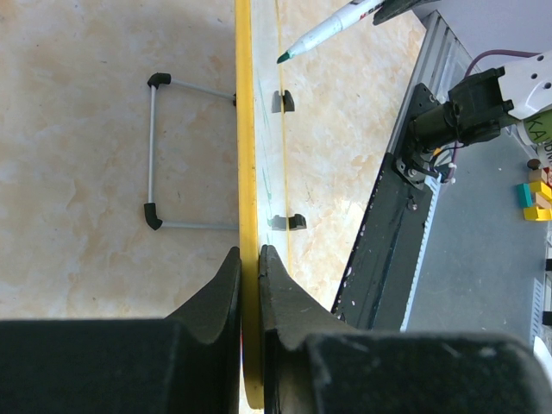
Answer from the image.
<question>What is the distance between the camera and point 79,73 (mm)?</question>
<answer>The depth of point 79,73 is 328 millimetres.</answer>
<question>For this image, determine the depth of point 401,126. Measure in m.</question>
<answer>Measured from the camera, point 401,126 is 0.617 metres away.</answer>
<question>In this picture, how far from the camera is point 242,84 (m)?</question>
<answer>Seen from the camera, point 242,84 lies at a depth of 0.142 metres.</answer>
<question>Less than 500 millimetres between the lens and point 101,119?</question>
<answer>yes</answer>
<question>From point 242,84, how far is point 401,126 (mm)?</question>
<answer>The 3D distance between point 242,84 and point 401,126 comes to 529 millimetres.</answer>
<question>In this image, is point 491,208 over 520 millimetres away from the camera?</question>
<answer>yes</answer>
